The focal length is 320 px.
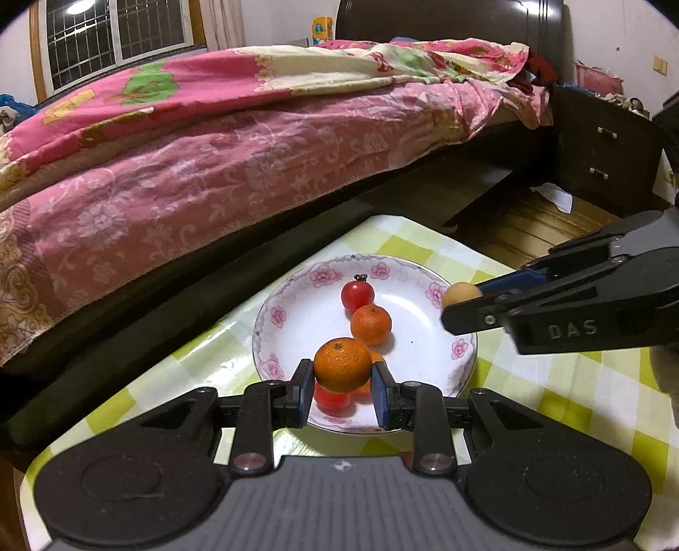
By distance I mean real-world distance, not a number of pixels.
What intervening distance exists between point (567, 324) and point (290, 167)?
295mm

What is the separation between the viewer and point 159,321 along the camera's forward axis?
25.5 cm

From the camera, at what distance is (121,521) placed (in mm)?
33

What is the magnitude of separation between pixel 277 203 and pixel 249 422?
27.7 centimetres

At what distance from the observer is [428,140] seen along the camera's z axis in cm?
45.3

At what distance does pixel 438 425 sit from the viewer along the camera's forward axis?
3.09 inches

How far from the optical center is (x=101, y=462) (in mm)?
45

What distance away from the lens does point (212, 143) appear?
0.844 feet

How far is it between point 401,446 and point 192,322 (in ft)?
0.719

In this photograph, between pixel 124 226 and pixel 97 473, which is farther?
pixel 124 226

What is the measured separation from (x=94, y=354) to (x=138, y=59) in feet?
9.368

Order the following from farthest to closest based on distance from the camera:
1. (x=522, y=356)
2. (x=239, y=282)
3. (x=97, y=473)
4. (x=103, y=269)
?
(x=239, y=282), (x=522, y=356), (x=103, y=269), (x=97, y=473)

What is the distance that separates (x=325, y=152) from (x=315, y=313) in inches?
7.23

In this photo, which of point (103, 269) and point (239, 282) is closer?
point (103, 269)

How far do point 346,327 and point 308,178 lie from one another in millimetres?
172

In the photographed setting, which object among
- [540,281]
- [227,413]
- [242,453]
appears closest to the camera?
[242,453]

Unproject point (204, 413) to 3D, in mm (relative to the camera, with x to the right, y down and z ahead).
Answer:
(-39, 34, 79)

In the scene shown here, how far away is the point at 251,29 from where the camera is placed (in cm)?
200.7

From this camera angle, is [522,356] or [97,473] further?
[522,356]

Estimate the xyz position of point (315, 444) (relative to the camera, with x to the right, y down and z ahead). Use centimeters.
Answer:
(-1.9, 11.2, 21.6)

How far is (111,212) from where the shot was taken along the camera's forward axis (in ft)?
0.675

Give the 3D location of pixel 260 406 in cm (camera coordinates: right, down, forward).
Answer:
(-2.5, 3.5, 9.1)

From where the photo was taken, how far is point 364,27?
1.568m
